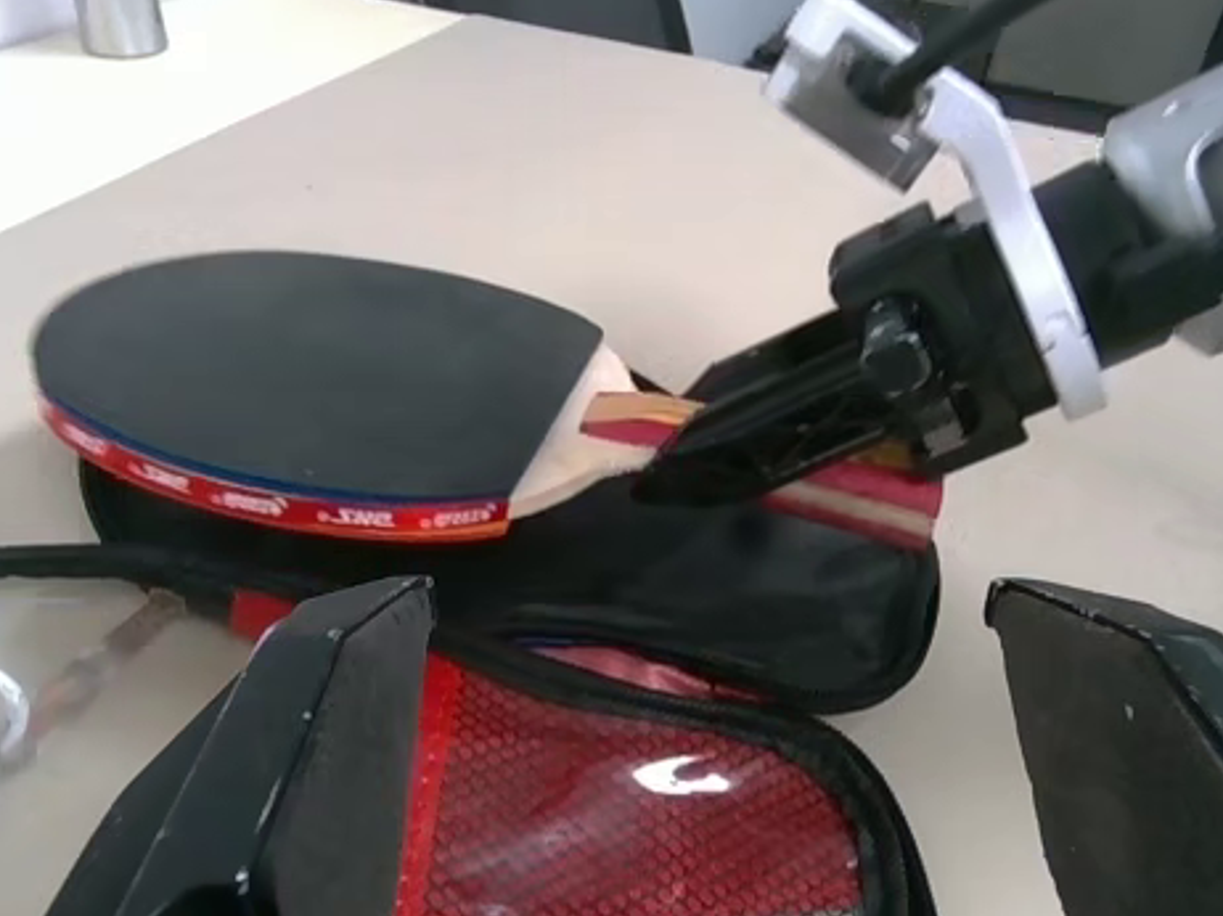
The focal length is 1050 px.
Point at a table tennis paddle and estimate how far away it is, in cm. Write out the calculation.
Position in the image: (297, 393)
Edge pixels: (36, 359), (664, 437)
Span in the image = sqrt((664 - 36)^2 + (437 - 359)^2) = 633 px
Real span: about 16.9 cm
Depth = focal length * real span / span in the image = 1050 * 16.9 / 633 = 28.0 cm
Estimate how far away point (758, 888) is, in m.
0.221
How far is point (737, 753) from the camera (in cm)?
24.6
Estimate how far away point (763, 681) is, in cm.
26.4
